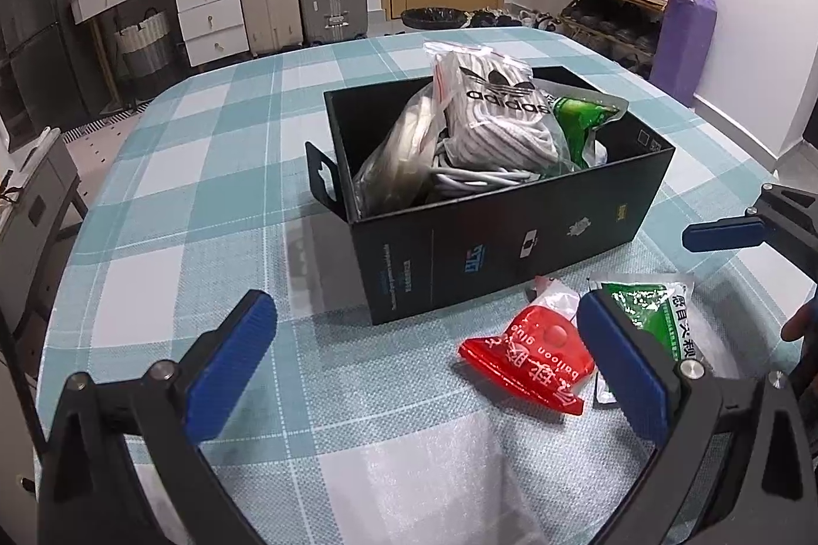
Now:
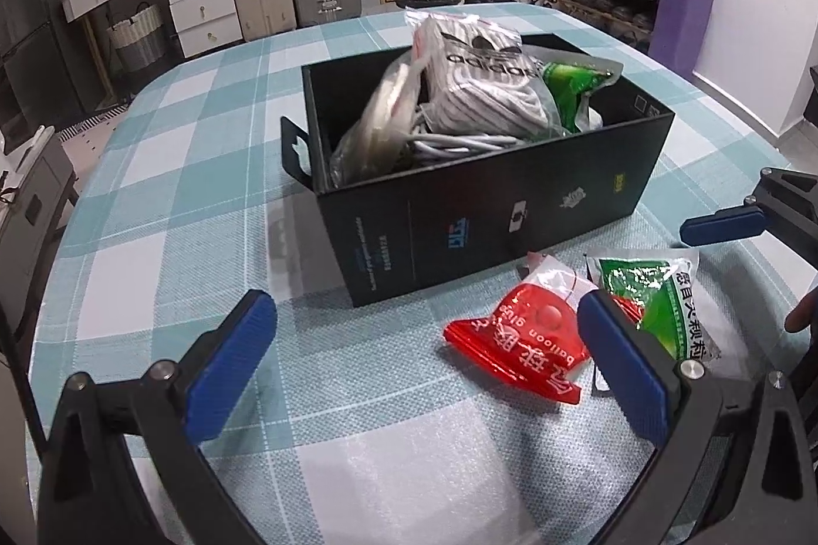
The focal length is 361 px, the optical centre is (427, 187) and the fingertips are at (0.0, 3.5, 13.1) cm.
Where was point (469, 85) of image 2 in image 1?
[488, 122]
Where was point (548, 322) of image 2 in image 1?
[555, 340]
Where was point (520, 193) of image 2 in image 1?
[531, 223]
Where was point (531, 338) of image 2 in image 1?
[540, 355]
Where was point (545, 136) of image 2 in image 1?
[556, 171]
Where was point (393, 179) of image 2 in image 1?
[420, 210]
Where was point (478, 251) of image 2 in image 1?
[490, 274]
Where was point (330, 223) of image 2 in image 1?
[359, 250]
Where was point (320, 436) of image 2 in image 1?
[341, 445]
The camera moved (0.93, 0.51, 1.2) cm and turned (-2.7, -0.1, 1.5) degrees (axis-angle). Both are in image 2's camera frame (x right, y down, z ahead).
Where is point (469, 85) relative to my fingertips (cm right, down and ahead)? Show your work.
In image 1: (488, 122)
Lens distortion: small
Corrected for the turn = (488, 122) rotated by (2.7, 0.1, -1.5) degrees = (487, 103)
Shift in x = 487 - 469 = 18 px
Pixels from centre = 487 - 427 = 60 px
Depth = (focal length * move right - pixels from centre * move ahead) / shift = (361 * 0.93 - 60 * 1.2) / 18 = (335.73 - 72) / 18 = 263.73 / 18 = 14.7 cm
Right of the camera ≈ 1.8 cm
Down from the camera ≈ -4.3 cm
From the fingertips = (right, down, depth) - fingertips = (1.8, -4.3, 14.7) - (0.0, 3.5, 13.1) = (1.8, -7.8, 1.6) cm
Would the fingertips close on that exact spot? no
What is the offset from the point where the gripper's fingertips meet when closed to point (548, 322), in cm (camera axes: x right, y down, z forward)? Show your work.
In image 1: (555, 340)
Lens distortion: too large to triangulate
Estimated depth ≈ 12.9 cm
Right of the camera ≈ 4.7 cm
Down from the camera ≈ 5.3 cm
From the fingertips = (right, down, depth) - fingertips = (4.7, 5.3, 12.9) - (0.0, 3.5, 13.1) = (4.7, 1.8, -0.2) cm
Would the fingertips close on that exact spot? maybe
